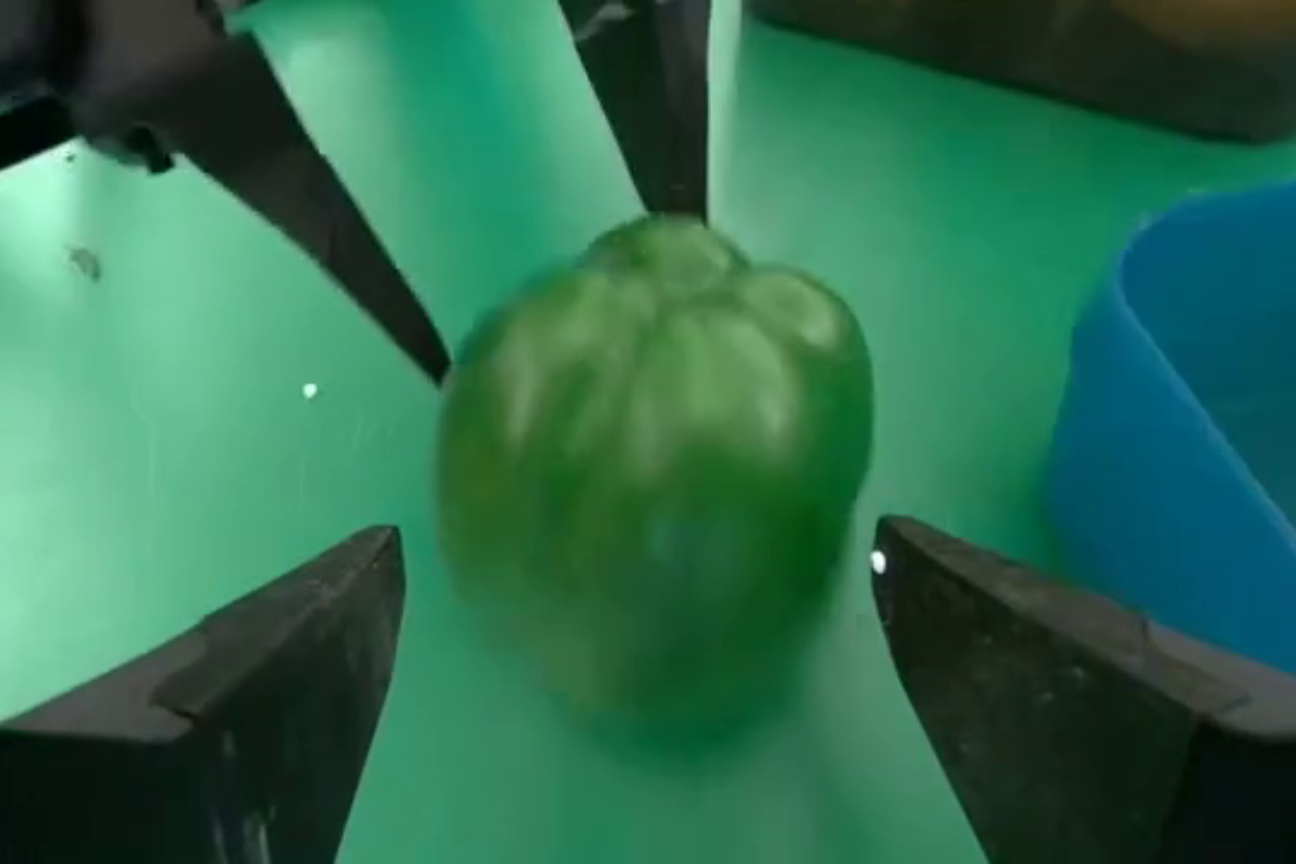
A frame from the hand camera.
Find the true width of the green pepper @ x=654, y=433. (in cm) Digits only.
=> 7.5
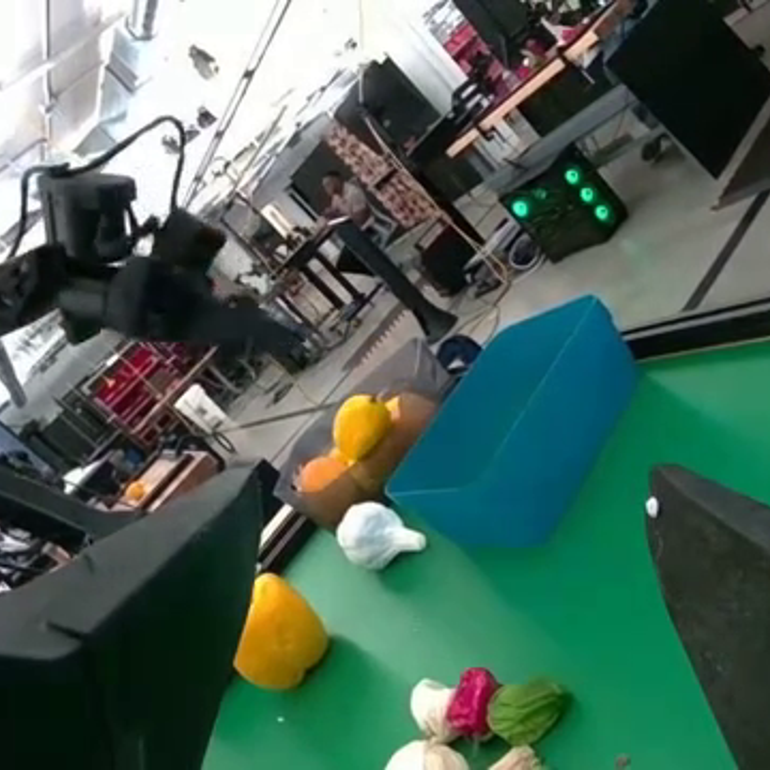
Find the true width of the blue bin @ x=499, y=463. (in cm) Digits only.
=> 19.5
